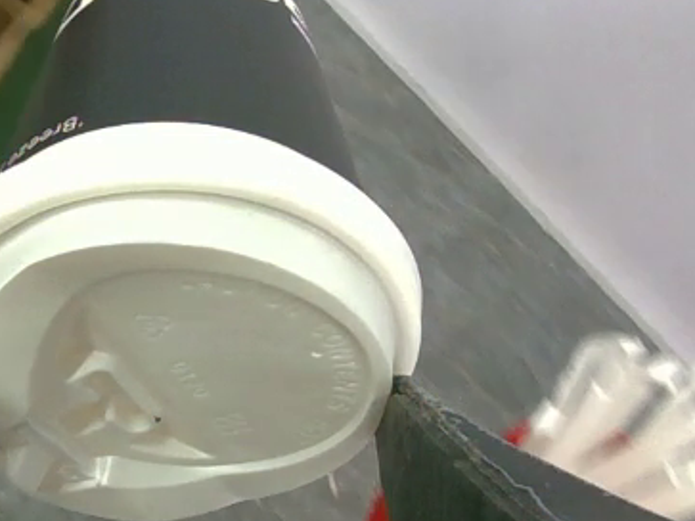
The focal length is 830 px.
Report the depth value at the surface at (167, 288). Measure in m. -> 0.120
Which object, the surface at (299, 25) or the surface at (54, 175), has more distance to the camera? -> surface at (299, 25)
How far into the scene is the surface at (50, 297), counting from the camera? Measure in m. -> 0.117
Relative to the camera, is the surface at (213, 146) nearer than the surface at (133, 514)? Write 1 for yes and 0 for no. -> 1
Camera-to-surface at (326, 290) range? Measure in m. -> 0.122
